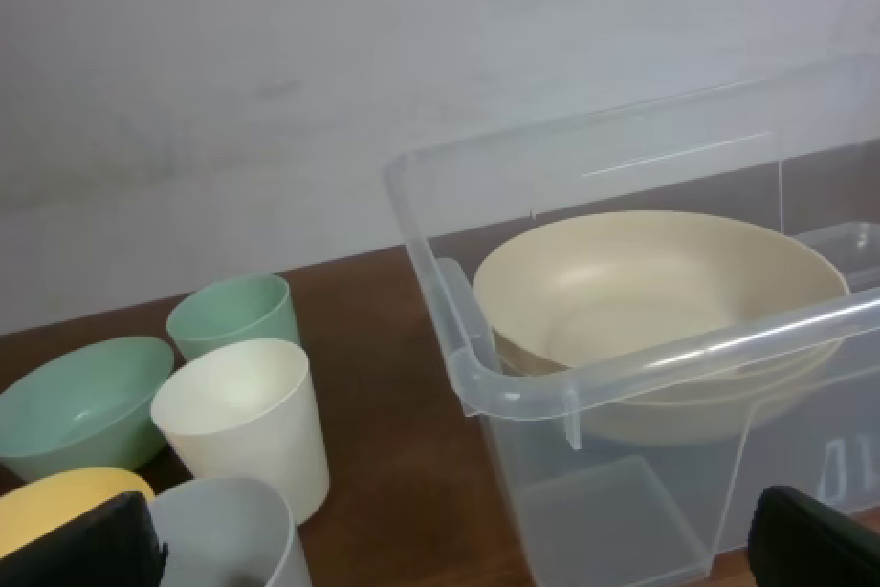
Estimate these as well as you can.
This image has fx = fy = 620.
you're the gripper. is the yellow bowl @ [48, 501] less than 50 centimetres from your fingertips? yes
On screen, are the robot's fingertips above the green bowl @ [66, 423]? no
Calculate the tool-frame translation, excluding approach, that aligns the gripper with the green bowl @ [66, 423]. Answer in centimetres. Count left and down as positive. (27.8, 19.4)
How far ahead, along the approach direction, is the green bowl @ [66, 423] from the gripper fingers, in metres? 0.280
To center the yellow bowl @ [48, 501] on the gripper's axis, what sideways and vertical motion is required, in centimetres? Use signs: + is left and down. (21.1, 15.8)
